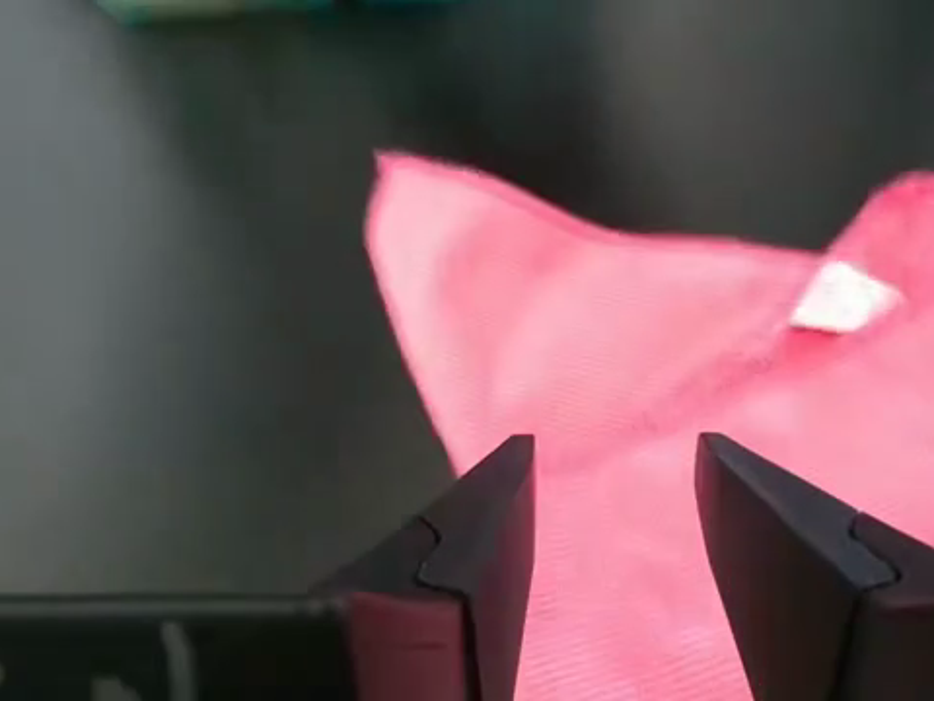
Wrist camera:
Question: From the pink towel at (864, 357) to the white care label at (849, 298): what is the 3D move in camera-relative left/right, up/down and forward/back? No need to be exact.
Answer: Left 0mm, then up 18mm, then forward 9mm.

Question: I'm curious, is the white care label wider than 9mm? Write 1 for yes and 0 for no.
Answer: 1

